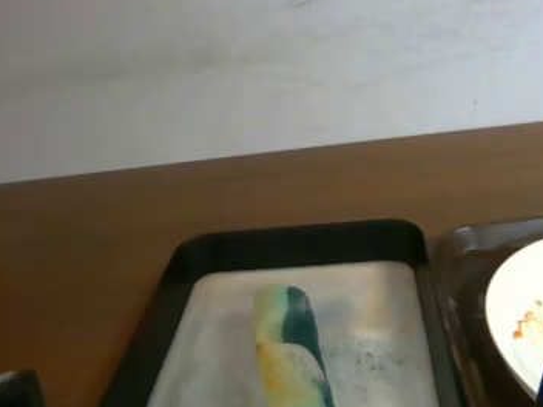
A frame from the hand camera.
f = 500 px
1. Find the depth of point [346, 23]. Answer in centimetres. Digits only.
55.3
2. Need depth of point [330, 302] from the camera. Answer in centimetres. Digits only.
35.4
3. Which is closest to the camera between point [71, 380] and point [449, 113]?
point [71, 380]
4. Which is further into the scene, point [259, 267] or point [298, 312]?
point [259, 267]
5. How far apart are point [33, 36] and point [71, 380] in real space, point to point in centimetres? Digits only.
42.5
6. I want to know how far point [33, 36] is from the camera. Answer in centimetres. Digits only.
59.5
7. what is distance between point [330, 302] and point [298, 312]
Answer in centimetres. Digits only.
7.1
